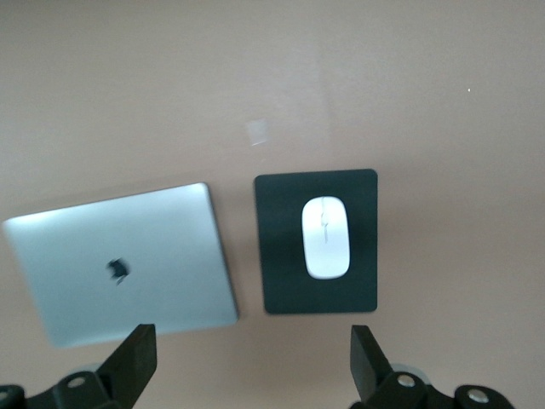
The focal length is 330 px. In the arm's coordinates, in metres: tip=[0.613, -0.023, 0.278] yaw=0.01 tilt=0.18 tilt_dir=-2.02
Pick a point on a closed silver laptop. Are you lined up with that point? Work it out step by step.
Closed silver laptop: at (123, 260)
Going straight down, the gripper lands at: (284, 200)
Error right in the image ≈ -0.230 m
Error up in the image ≈ -0.084 m
Image right, in the arm's axes = (cos(yaw), sin(yaw)) = (cos(0.01), sin(0.01)) = (1.000, 0.010)
Image up, in the arm's axes = (-sin(yaw), cos(yaw)) = (-0.010, 1.000)
Move = error right × image right + error up × image up = -0.230 × (1.000, 0.010) + (-0.084) × (-0.010, 1.000) = (-0.229, -0.086) m
Goal = tip + move = (0.613, -0.023) + (-0.229, -0.086) = (0.384, -0.109) m
Distance to move = √((-0.229)² + (-0.086)²) = 0.245 m
Lined up (within 0.02 m)? 0.245 ≥ 0.02, so no
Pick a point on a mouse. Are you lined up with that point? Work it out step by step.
Mouse: at (325, 238)
Going straight down, the gripper lands at: (284, 200)
Error right in the image ≈ 0.055 m
Error up in the image ≈ -0.053 m
Image right, in the arm's axes = (cos(yaw), sin(yaw)) = (cos(0.01), sin(0.01)) = (1.000, 0.010)
Image up, in the arm's axes = (-sin(yaw), cos(yaw)) = (-0.010, 1.000)
Move = error right × image right + error up × image up = 0.055 × (1.000, 0.010) + (-0.053) × (-0.010, 1.000) = (0.056, -0.052) m
Goal = tip + move = (0.613, -0.023) + (0.056, -0.052) = (0.669, -0.075) m
Distance to move = √(0.056² + (-0.052)²) = 0.076 m
Lined up (within 0.02 m)? 0.076 ≥ 0.02, so no
